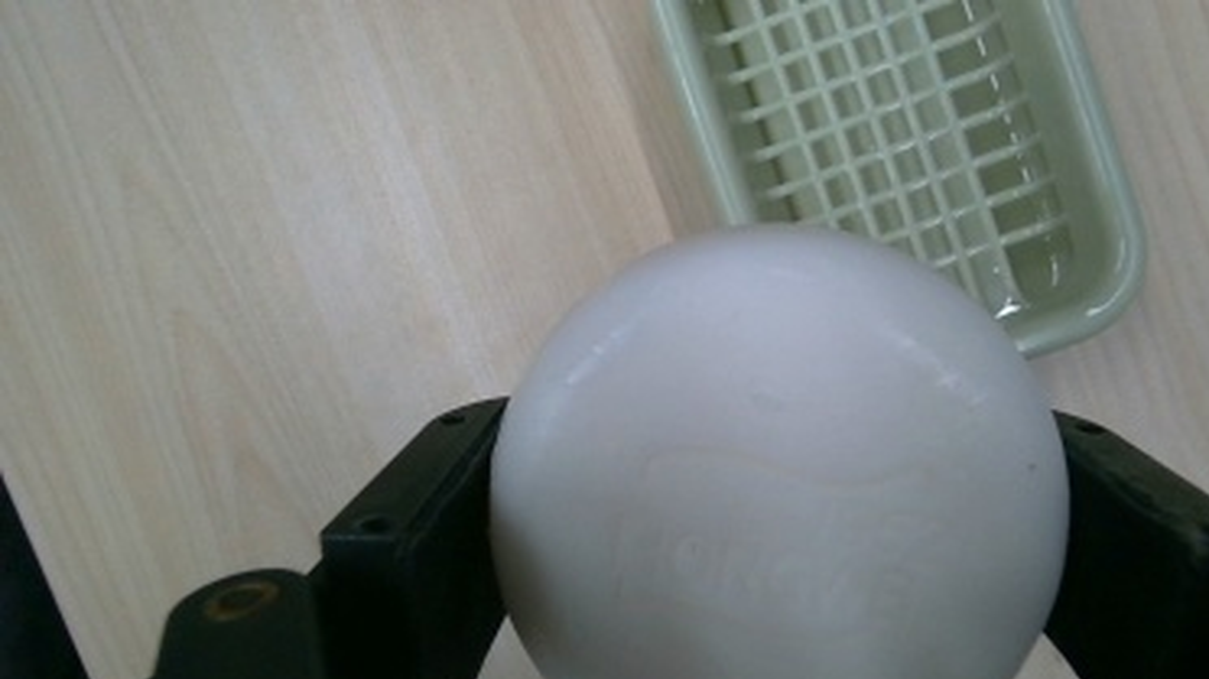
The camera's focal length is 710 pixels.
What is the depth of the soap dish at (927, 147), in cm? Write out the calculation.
Real span ≈ 9.1 cm
Edge pixels: (706, 178), (1126, 178)
Apparent span = 1126 - 706 = 420 px
Distance from the camera = focal length × real span / apparent span = 710 × 9.1 / 420 = 15.4 cm
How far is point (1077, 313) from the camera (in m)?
0.154
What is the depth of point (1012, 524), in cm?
6.9
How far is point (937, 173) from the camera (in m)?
0.171
